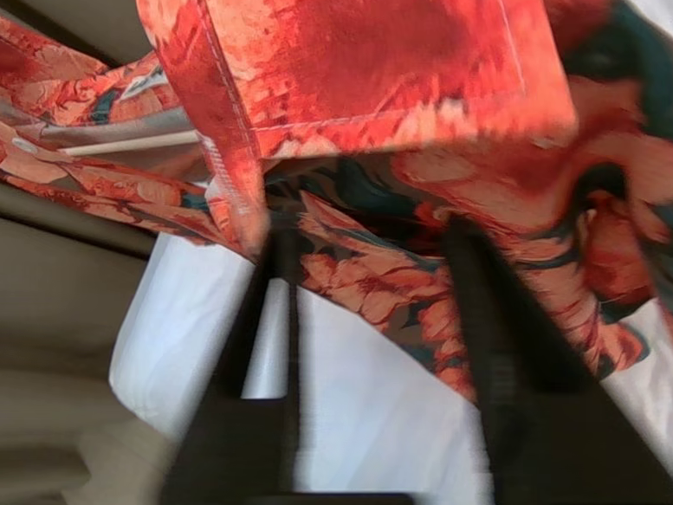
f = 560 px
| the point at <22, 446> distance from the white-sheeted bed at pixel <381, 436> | 117.5 cm |
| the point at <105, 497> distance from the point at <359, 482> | 126.4 cm |
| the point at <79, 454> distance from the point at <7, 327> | 56.9 cm |
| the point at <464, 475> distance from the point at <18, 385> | 117.3 cm |
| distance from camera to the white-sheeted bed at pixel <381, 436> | 74.6 cm |
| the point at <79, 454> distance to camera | 168.6 cm |
